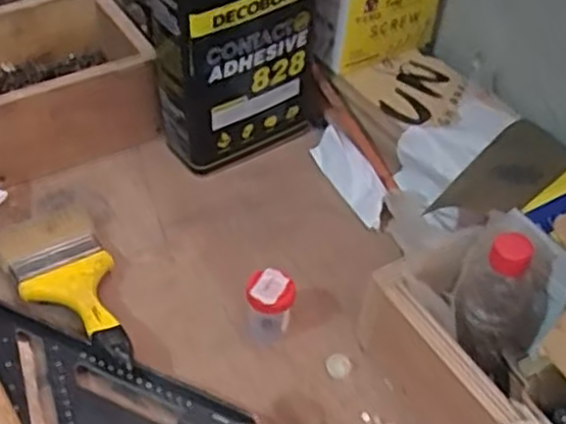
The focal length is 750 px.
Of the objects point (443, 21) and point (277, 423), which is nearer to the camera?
point (277, 423)

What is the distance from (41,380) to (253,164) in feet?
1.141

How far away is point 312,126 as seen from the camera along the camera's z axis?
92.9cm

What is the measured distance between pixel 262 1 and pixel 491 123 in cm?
27.7

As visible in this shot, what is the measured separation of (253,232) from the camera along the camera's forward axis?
81.5cm

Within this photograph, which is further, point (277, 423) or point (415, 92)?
point (415, 92)

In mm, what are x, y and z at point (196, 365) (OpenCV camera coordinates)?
(-80, 142, 692)

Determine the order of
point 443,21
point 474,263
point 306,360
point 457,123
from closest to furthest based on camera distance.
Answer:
point 474,263, point 306,360, point 457,123, point 443,21

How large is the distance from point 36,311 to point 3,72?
335 millimetres

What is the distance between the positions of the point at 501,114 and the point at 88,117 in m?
0.453

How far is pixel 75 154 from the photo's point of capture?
86.7 cm

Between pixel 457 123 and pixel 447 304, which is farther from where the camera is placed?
pixel 457 123

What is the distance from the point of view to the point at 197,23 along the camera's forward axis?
730mm

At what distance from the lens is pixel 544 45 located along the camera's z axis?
0.836 meters

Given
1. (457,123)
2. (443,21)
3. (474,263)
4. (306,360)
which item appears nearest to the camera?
(474,263)

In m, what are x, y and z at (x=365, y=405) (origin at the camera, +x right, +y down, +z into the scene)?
(0.072, 0.169, 0.662)

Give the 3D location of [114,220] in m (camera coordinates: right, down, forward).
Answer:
(-0.186, 0.010, 0.824)

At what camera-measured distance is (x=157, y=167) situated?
0.887 metres

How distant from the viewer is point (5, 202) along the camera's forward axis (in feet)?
2.796

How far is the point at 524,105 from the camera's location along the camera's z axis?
880 mm

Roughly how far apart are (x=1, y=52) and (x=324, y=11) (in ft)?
1.341

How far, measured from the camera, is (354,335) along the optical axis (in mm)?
726

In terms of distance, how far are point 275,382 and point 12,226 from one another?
326 mm
